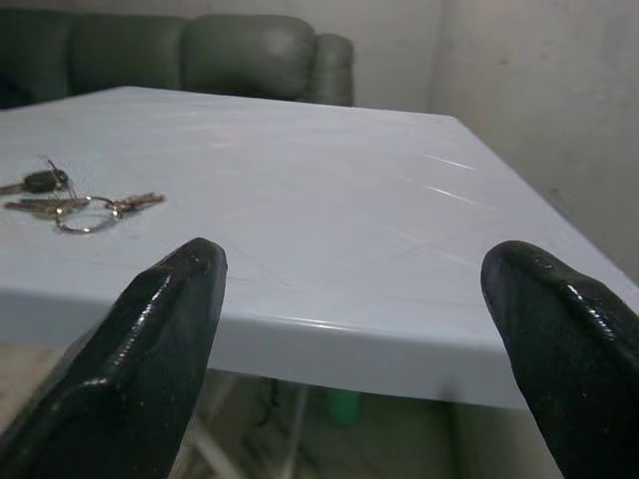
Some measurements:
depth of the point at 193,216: 34 cm
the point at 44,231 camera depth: 30 cm
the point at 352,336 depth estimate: 22 cm
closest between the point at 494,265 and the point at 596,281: the point at 596,281
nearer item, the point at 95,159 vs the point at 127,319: the point at 127,319
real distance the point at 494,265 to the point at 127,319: 8 cm
